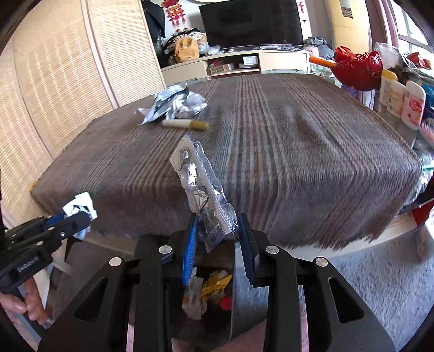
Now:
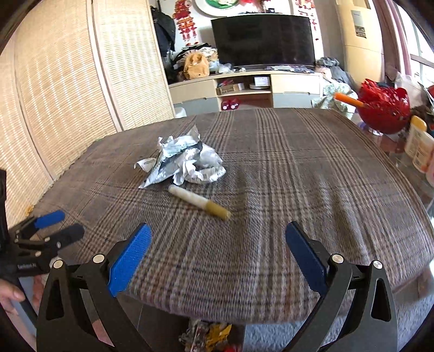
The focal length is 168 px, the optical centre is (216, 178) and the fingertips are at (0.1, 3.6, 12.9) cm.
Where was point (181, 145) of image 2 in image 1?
[172, 91]
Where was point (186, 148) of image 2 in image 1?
[176, 93]
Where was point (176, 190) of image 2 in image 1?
[168, 121]
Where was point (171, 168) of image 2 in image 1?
[164, 109]
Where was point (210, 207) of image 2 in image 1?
[193, 124]
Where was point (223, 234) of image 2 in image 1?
[203, 137]
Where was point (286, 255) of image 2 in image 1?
[253, 142]
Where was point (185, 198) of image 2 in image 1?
[175, 124]
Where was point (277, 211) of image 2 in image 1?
[247, 122]
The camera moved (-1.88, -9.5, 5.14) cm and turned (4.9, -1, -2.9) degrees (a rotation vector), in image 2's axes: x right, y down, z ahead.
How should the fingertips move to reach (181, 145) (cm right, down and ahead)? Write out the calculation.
Match in image 1: (172, 91)
Lens distortion: too large to triangulate
Depth by eye ≈ 23.7 cm
Right of the camera ≈ -5.1 cm
Down from the camera ≈ -4.8 cm
From the fingertips = (right, down, depth) - fingertips = (-5.1, -4.8, 23.7) - (0.1, 3.6, 12.9) = (-5.2, -8.4, 10.8) cm
Is that point where the fingertips would close? no
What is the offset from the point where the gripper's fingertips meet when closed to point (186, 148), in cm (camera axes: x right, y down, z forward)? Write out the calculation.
Match in image 1: (176, 93)
Lens distortion: too large to triangulate
Depth by eye ≈ 24.2 cm
Right of the camera ≈ -4.5 cm
Down from the camera ≈ -4.4 cm
From the fingertips = (right, down, depth) - fingertips = (-4.5, -4.4, 24.2) - (0.1, 3.6, 12.9) = (-4.6, -8.0, 11.3) cm
Is that point where the fingertips would close? no
